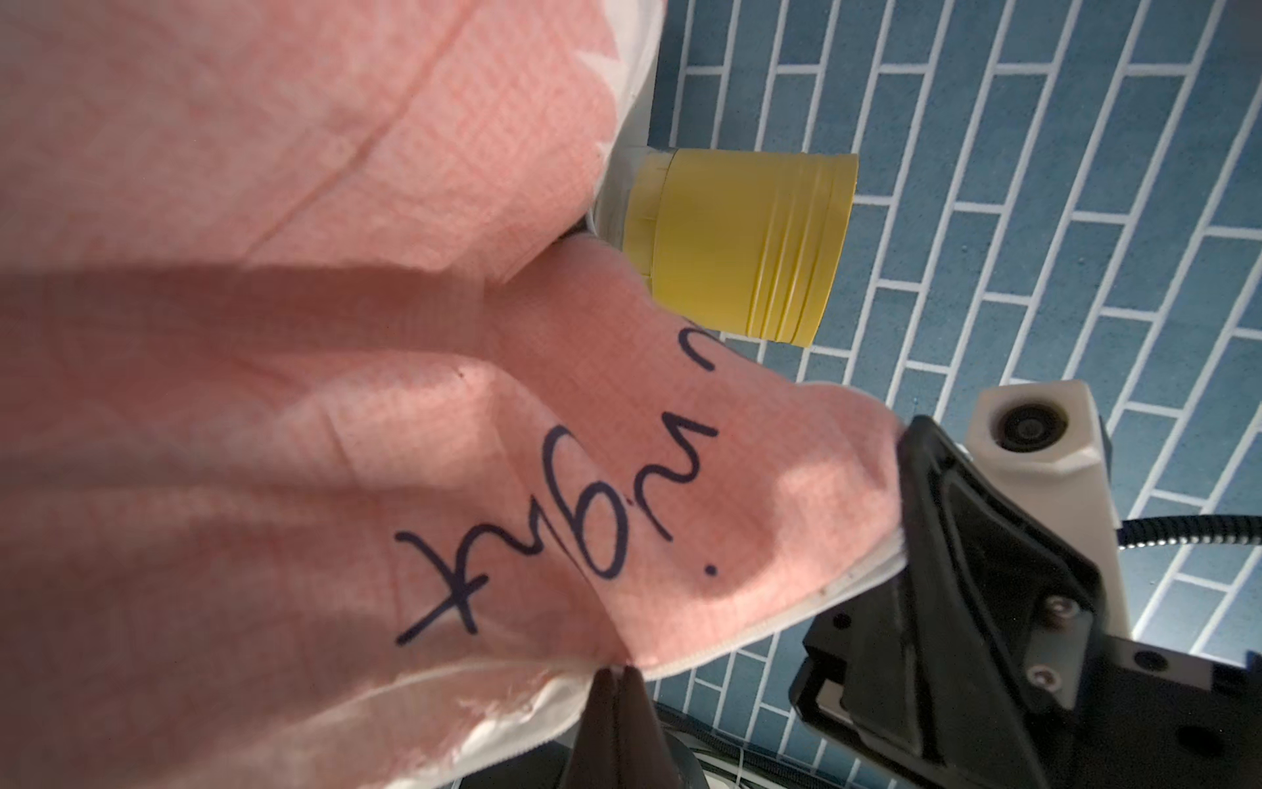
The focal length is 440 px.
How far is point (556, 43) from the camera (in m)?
0.07
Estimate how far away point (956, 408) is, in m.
0.40
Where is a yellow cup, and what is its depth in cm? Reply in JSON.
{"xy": [733, 228], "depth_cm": 26.8}
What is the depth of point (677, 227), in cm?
27.8
